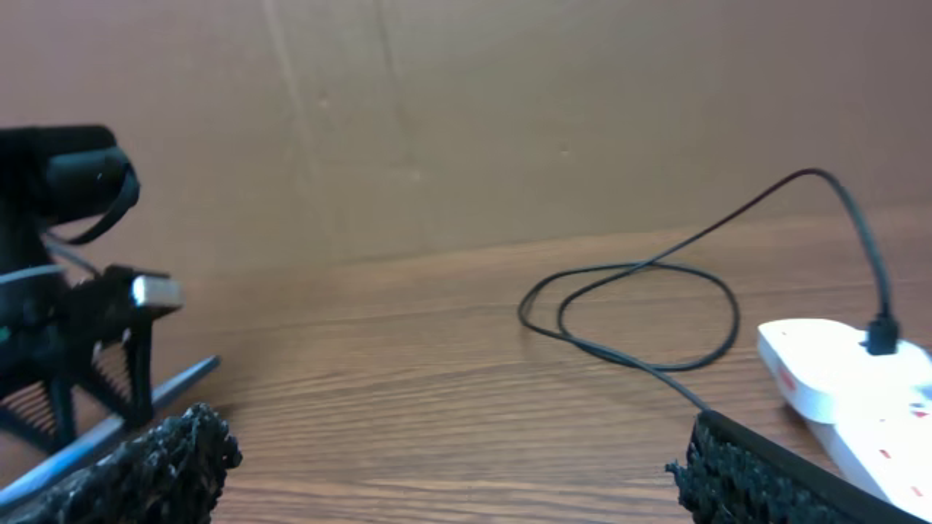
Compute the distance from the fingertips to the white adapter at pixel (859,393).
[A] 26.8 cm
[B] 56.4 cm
A
